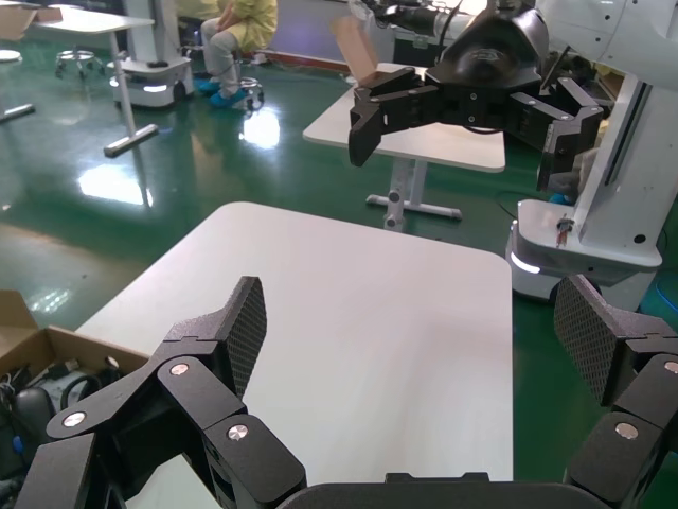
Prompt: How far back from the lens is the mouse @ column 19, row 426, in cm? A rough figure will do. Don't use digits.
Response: forty-six centimetres

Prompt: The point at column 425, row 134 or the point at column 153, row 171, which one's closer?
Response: the point at column 425, row 134

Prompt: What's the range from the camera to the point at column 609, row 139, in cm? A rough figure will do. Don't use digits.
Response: one hundred fifty-nine centimetres

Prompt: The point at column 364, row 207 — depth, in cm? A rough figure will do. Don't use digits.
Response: two hundred fifty-six centimetres

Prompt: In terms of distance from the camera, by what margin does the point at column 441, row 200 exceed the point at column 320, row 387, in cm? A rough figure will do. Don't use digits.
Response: two hundred nine centimetres

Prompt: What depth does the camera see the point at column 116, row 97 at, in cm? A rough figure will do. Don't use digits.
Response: three hundred eighty-eight centimetres

